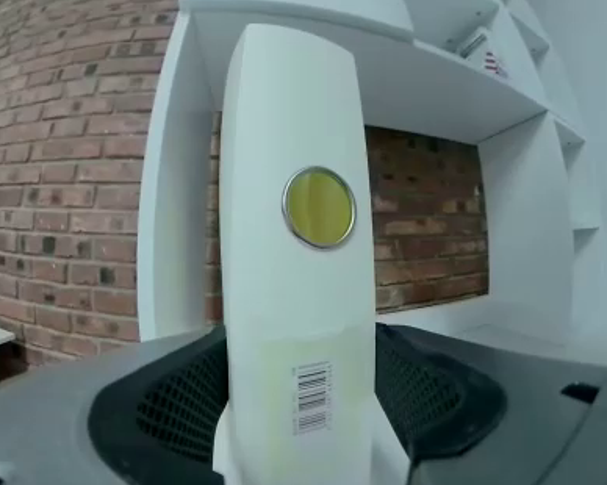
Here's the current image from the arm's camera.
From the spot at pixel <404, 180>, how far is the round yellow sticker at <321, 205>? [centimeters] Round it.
57
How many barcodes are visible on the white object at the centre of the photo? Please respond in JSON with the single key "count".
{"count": 1}
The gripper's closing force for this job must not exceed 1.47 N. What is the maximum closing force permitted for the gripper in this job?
1.47 N
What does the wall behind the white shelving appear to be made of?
Reddish-brown brick
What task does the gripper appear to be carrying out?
Holding a white object
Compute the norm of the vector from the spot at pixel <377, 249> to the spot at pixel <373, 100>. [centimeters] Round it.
33
